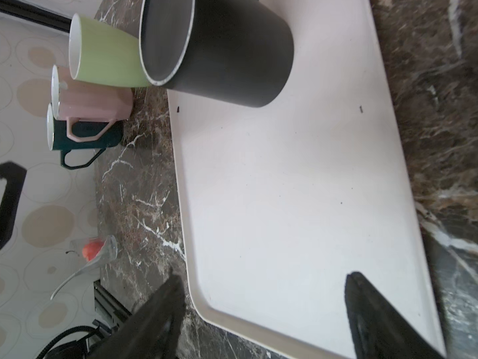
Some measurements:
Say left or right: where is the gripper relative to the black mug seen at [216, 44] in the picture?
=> Right.
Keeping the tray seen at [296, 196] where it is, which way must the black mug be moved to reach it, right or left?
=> Right.
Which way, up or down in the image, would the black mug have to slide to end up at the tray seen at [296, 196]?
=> Down.
